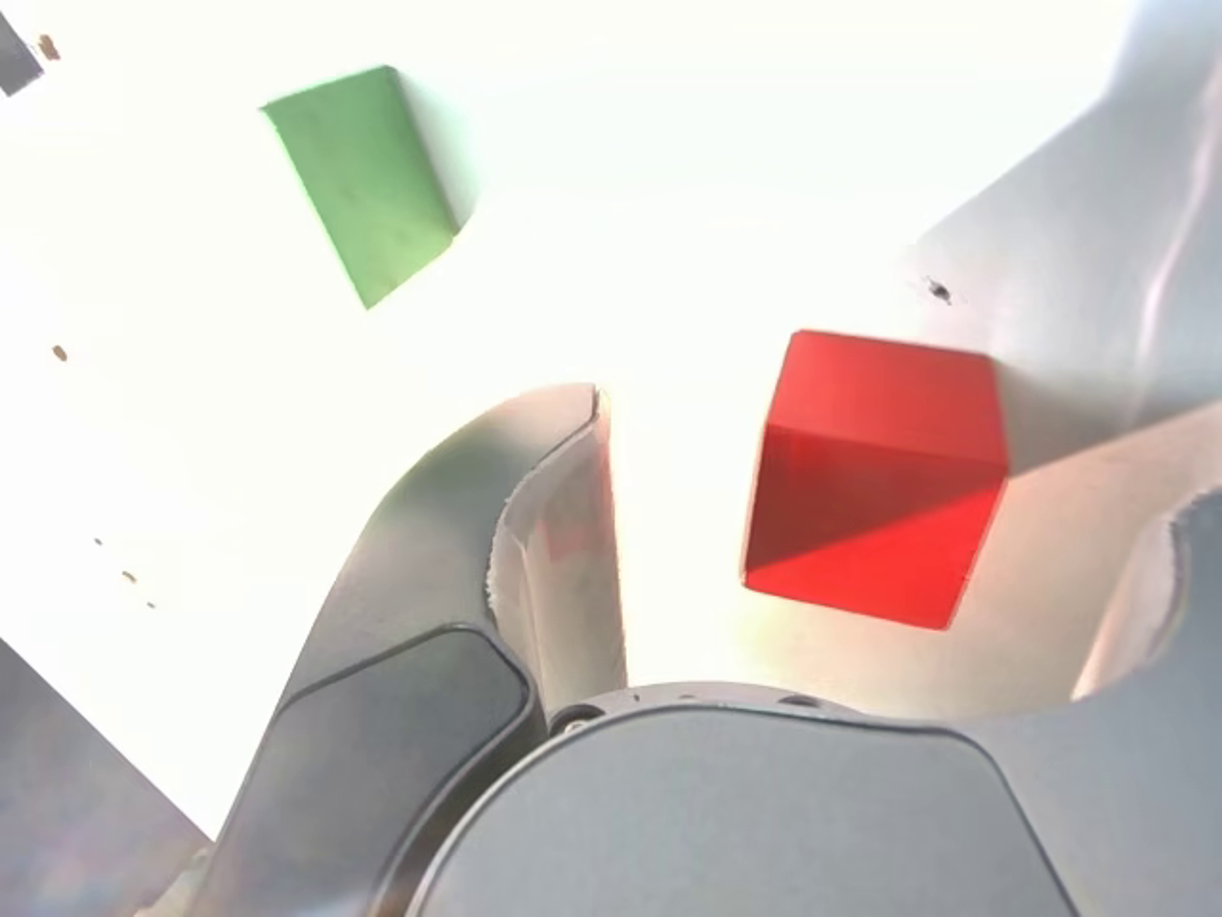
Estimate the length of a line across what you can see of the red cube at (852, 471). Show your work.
Physical span ≈ 3.6 cm
Endpoints: (761, 453), (997, 500)
Span in the image = √((997 − 761)² + (500 − 453)²) = 241 px
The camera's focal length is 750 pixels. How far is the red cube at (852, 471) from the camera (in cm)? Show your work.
Depth = focal length × physical span ÷ span in the image = 750 × 3.6 ÷ 241 = 11.2 cm
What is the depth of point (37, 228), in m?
0.214
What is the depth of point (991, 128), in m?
0.125
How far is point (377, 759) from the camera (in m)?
0.063
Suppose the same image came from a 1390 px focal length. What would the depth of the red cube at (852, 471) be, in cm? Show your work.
Depth = focal length × physical span ÷ span in the image = 1390 × 3.6 ÷ 241 = 20.8 cm
